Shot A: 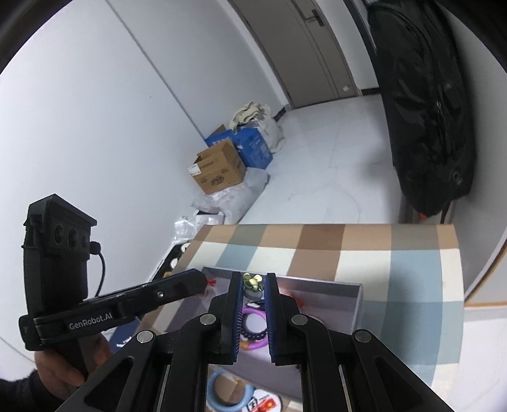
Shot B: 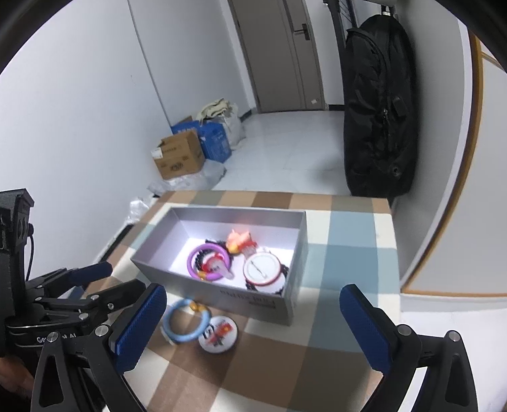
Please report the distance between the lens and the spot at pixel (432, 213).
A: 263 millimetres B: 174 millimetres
A
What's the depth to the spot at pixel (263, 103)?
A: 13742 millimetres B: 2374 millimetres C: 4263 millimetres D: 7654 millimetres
B
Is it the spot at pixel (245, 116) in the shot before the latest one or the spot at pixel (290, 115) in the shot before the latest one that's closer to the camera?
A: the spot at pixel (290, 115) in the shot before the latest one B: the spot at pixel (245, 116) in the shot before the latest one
B
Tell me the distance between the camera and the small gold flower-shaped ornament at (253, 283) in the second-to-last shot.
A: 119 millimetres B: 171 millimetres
A
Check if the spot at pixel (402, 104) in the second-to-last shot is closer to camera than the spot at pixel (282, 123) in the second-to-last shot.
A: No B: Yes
B
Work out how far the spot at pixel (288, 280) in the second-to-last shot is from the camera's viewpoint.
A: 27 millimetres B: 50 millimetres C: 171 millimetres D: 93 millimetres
C
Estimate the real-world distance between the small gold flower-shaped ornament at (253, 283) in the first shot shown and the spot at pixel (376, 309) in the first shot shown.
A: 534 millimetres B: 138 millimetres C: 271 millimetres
B
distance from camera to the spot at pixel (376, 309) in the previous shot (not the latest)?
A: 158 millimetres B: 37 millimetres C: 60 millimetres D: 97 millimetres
A
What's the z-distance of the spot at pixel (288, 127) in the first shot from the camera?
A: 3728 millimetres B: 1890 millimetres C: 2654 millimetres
B
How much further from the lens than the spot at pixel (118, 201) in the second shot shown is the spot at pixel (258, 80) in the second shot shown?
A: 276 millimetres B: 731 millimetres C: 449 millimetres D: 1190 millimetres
D
